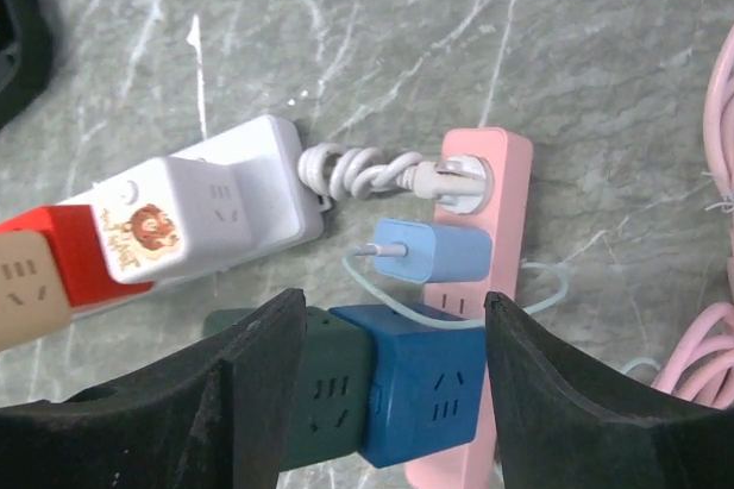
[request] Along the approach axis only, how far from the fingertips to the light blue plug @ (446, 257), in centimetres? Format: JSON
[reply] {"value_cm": 6.9}
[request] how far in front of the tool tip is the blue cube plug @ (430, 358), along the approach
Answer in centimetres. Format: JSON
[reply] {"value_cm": 2.2}
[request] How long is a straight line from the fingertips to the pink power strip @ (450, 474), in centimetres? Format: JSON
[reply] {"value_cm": 16.3}
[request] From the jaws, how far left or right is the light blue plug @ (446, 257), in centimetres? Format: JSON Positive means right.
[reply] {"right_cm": 2.2}
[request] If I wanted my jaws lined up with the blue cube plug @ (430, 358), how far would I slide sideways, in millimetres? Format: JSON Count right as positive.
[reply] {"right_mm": 13}
